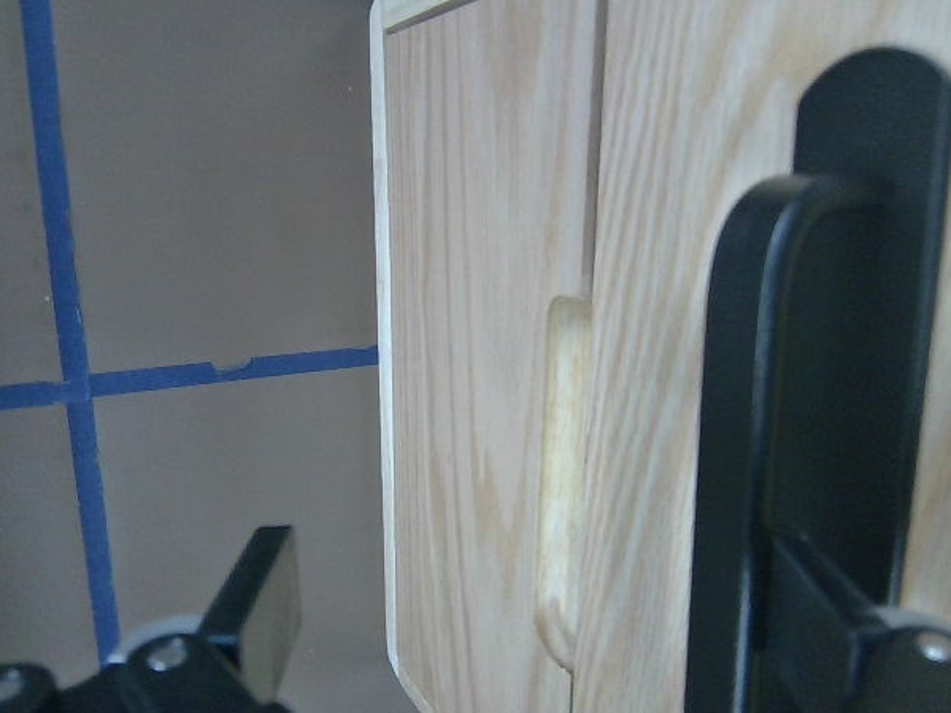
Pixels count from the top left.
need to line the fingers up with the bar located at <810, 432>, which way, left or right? right
